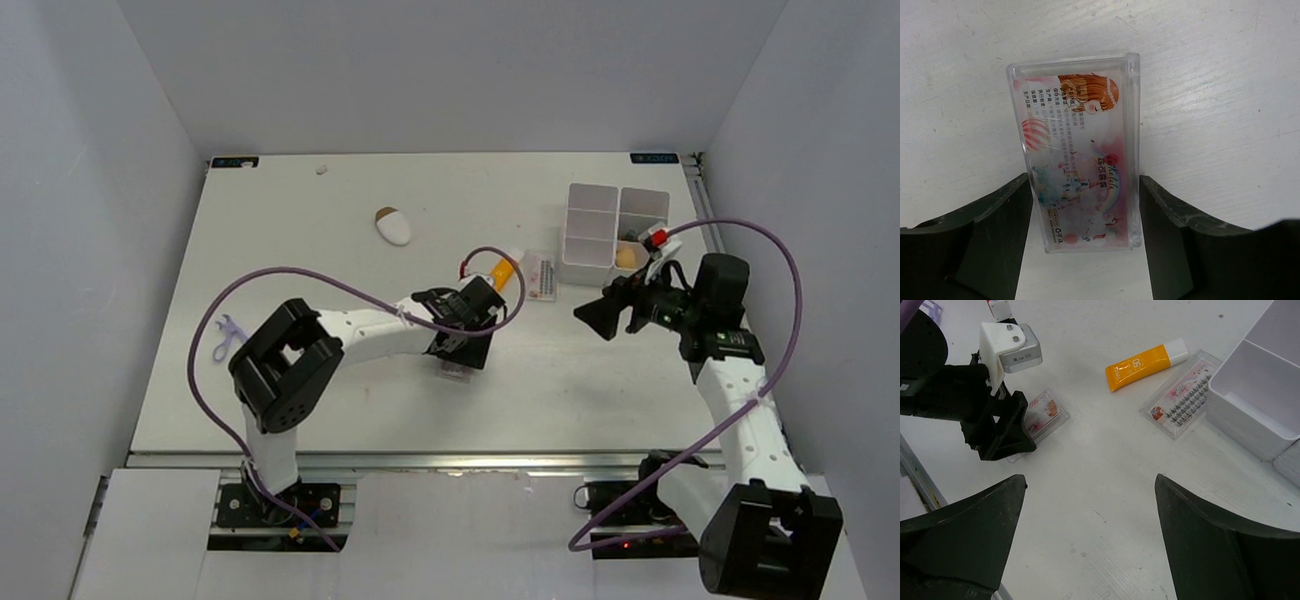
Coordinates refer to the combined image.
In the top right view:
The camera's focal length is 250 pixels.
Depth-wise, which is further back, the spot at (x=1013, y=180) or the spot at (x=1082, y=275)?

The spot at (x=1082, y=275).

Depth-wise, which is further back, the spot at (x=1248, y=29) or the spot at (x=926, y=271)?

The spot at (x=1248, y=29).

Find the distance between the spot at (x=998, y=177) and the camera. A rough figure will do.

About 15 cm.

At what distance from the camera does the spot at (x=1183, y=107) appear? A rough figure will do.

About 13 cm.

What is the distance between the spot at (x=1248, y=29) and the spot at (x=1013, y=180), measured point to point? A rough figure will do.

About 14 cm.

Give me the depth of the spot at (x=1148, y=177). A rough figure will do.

About 14 cm.

